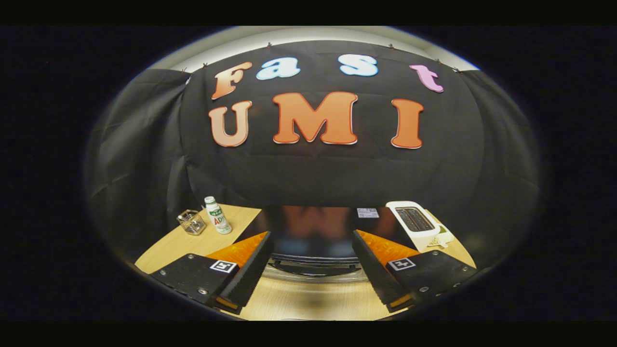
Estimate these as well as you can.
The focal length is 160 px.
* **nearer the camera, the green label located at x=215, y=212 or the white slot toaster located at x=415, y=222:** The white slot toaster
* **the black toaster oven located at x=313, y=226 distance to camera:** 34.2 centimetres
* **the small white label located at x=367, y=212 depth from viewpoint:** 40.3 centimetres
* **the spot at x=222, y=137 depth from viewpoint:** 84.4 centimetres
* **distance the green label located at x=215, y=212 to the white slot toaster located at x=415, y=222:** 67.6 centimetres
